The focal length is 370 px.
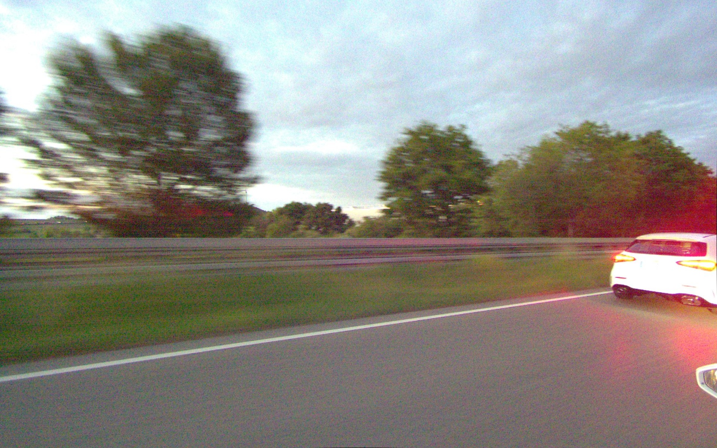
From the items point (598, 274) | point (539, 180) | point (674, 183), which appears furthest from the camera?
point (674, 183)

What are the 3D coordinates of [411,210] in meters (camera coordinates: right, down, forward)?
(3.74, -1.14, 27.27)

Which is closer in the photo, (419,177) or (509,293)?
(509,293)

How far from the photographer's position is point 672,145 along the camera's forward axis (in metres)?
41.2

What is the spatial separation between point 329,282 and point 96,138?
44.4ft

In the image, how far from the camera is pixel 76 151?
15.9m

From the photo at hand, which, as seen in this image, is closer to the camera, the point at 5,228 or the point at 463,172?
the point at 5,228

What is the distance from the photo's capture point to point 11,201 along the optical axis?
1712cm

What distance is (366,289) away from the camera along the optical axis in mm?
7104

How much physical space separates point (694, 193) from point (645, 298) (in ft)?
161

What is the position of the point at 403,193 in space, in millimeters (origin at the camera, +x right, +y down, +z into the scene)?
(3097, -2356, 27208)

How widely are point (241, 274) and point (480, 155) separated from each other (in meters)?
23.4

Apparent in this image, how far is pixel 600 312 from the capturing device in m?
6.38

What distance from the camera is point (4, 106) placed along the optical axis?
16.7 m

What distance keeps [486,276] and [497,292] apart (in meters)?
1.82

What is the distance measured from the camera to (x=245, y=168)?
19.0 metres

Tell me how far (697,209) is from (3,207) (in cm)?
6524

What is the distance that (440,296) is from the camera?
6928 millimetres

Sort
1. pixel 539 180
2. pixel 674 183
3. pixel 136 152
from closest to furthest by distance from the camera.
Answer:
1. pixel 136 152
2. pixel 539 180
3. pixel 674 183

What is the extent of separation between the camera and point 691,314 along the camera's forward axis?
235 inches

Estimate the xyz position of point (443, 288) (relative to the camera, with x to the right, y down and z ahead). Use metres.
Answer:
(1.68, 1.22, 7.56)

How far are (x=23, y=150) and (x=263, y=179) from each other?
1024cm

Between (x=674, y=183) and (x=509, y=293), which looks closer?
(x=509, y=293)
